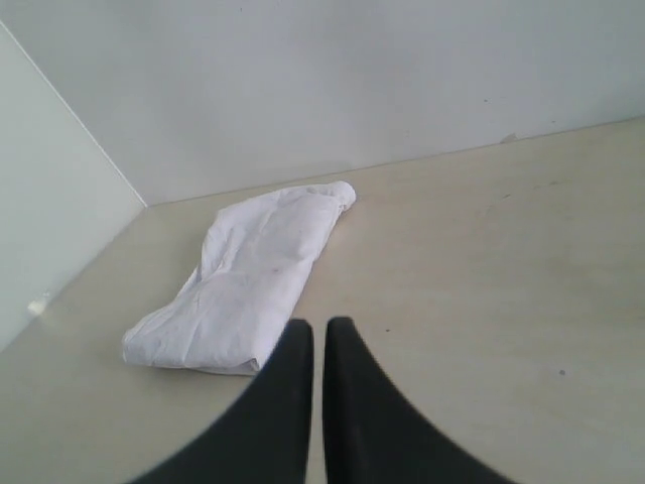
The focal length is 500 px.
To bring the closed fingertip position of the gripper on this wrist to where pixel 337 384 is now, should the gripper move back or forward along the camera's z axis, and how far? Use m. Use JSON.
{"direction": "back", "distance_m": 0.033}

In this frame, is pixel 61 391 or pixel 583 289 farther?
pixel 61 391

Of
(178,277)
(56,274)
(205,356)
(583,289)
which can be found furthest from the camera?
(56,274)

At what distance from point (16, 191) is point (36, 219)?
2.54 inches

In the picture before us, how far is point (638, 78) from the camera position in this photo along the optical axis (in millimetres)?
555

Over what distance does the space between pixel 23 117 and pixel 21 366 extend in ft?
1.55

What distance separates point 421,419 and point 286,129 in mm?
775

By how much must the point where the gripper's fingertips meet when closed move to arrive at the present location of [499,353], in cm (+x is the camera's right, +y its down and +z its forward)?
(15.2, 8.0, 30.3)

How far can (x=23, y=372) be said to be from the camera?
80.7cm

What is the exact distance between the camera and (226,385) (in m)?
0.55

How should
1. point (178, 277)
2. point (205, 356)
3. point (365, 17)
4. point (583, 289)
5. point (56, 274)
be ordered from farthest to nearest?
point (56, 274), point (178, 277), point (365, 17), point (205, 356), point (583, 289)

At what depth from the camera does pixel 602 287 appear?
1.400ft

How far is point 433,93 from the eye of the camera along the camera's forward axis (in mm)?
670

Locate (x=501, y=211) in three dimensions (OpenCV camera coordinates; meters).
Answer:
(0.206, -0.012, 0.567)

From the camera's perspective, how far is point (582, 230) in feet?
1.60

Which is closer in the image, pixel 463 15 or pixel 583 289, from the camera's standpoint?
pixel 583 289

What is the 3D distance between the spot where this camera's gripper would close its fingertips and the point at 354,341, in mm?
22

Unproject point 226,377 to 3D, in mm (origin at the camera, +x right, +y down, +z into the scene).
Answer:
(-106, 176, 561)

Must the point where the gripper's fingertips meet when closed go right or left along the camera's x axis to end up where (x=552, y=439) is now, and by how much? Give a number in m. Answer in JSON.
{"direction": "right", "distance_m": 0.162}

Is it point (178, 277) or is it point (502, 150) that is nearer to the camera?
point (502, 150)

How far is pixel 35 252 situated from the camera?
975mm

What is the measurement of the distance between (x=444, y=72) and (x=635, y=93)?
215mm

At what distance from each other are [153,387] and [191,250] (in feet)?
1.00

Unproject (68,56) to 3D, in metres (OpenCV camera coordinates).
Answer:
(-0.467, -0.305, 0.928)

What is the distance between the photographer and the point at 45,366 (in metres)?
0.79

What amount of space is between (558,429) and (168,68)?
0.76m

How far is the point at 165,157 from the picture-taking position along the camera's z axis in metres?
1.02
